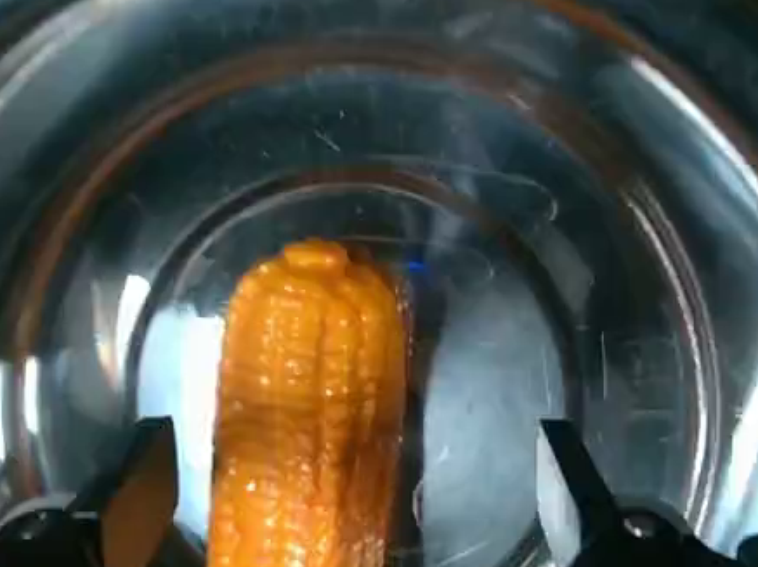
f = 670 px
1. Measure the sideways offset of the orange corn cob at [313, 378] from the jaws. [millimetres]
Roughly 11 millimetres to the left for the orange corn cob at [313, 378].
